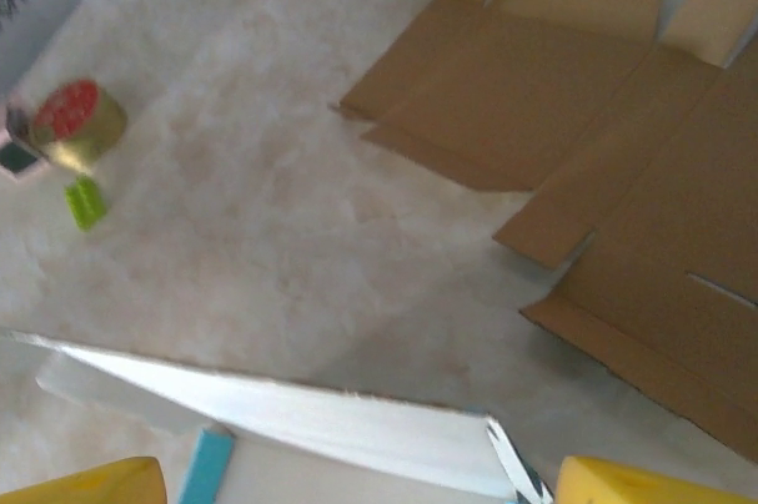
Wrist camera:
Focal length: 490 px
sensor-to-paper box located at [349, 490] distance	0.304 m
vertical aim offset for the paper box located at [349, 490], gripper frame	down 0.168 m
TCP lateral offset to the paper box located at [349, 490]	left 0.006 m
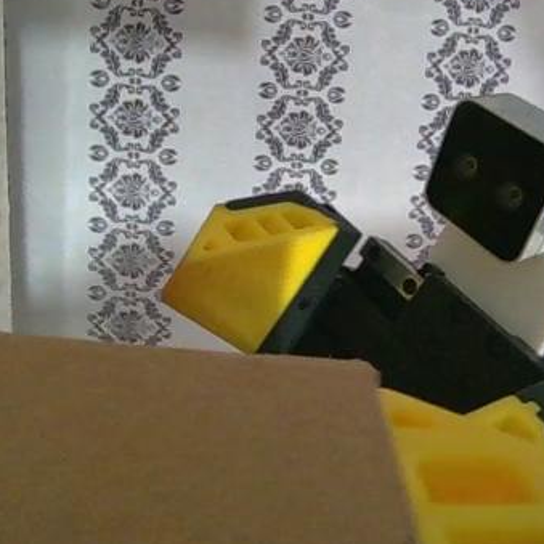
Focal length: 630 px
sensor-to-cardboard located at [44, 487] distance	0.054 m
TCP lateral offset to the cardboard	left 0.022 m
